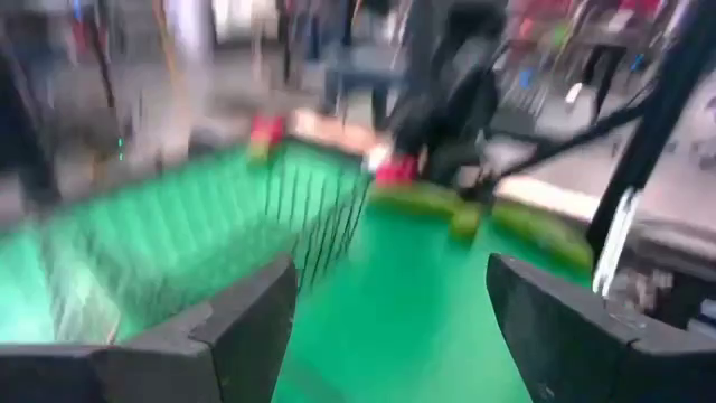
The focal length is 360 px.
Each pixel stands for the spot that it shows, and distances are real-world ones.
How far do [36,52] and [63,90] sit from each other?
15.63 inches

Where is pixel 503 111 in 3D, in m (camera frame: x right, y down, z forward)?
(0.371, -0.243, 0.938)

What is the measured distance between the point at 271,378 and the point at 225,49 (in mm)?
5364

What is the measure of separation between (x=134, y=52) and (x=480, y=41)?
182.03 inches

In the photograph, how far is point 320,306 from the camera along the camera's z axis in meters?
0.431

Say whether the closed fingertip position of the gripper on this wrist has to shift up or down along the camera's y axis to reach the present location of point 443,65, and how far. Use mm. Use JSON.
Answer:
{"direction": "up", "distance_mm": 196}

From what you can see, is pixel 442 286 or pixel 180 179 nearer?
pixel 442 286

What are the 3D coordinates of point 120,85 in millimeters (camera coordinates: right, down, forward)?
(-2562, -1268, 3811)

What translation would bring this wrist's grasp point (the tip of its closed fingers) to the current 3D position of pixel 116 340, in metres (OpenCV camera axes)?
(-0.263, 0.121, 0.261)

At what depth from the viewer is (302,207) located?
2.043 ft

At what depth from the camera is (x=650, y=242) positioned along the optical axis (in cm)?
56.4

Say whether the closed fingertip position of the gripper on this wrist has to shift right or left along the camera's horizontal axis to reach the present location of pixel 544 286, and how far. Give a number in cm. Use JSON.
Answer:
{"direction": "right", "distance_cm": 3.1}

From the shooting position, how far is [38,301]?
40.5cm

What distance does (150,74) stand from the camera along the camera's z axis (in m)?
4.166

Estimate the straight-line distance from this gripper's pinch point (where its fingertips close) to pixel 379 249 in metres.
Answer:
0.432

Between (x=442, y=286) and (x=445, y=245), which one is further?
(x=445, y=245)

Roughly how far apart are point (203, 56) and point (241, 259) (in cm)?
502.7

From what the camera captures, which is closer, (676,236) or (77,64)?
(676,236)

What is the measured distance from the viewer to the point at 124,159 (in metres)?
2.637

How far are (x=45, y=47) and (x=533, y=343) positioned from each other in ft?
13.863

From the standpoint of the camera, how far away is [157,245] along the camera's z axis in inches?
19.99

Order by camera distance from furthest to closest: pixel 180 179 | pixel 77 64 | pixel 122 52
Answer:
pixel 122 52, pixel 77 64, pixel 180 179

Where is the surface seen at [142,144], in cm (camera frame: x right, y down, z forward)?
(-174.3, -47.9, 286.7)

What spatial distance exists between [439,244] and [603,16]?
2.897 meters

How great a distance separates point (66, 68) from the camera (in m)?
3.232

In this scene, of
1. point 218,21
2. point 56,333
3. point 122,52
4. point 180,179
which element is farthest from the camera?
point 218,21

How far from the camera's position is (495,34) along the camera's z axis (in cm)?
43.8
